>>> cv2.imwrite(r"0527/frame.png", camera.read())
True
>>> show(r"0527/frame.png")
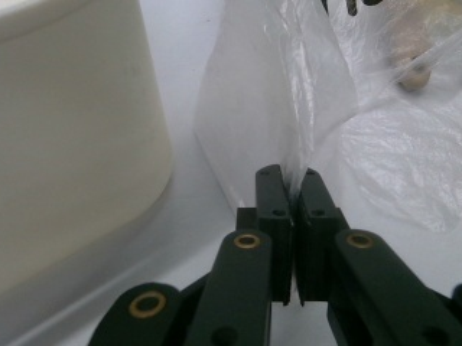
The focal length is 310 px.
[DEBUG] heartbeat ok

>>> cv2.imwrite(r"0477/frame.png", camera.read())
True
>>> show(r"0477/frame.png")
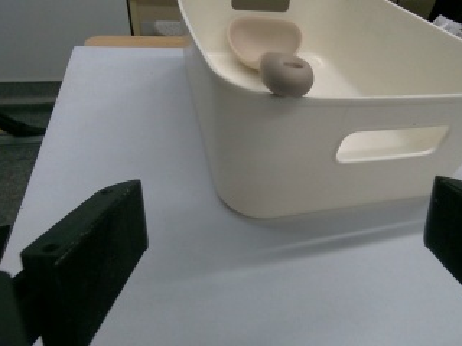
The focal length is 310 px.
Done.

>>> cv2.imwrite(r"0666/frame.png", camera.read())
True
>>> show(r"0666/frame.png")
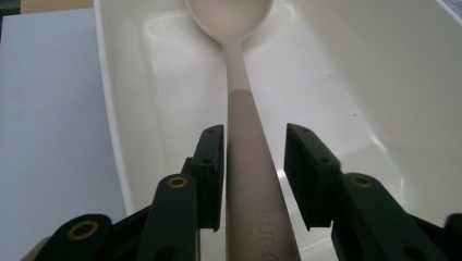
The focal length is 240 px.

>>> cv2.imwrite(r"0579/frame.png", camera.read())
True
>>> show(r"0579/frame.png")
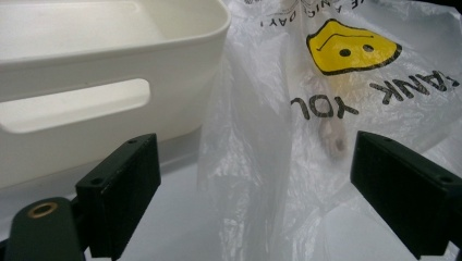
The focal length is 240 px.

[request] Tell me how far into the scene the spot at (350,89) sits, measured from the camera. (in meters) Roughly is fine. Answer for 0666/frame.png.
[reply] Approx. 0.23 m
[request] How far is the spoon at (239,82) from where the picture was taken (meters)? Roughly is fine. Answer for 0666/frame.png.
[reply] Approx. 0.13 m
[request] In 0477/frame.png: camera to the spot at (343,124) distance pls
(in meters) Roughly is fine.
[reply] Approx. 0.15 m
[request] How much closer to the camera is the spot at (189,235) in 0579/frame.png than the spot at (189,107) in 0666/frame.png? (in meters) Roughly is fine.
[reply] 0.05 m
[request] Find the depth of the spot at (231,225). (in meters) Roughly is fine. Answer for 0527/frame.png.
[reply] Approx. 0.13 m
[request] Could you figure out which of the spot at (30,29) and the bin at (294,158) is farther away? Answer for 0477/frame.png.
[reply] The spot at (30,29)
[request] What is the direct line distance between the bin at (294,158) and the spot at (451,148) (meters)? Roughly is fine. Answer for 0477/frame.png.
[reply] Approx. 0.11 m
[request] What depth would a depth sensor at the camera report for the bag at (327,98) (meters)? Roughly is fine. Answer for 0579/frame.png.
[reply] Approx. 0.26 m
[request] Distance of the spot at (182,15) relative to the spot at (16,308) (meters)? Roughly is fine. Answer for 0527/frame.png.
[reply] Approx. 0.20 m
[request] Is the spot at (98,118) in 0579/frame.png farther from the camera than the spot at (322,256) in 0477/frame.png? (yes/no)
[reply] No
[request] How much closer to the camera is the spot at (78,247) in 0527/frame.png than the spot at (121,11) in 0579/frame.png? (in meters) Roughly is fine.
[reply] 0.19 m
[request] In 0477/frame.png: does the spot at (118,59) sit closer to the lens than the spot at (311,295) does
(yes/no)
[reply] No
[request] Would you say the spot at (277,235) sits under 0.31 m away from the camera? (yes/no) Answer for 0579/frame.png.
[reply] Yes
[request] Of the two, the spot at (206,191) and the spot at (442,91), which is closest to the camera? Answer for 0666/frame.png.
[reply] The spot at (206,191)
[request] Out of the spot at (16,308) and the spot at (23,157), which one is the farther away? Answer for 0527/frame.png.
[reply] The spot at (16,308)
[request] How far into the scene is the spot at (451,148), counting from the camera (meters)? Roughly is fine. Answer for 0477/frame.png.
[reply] Approx. 0.19 m
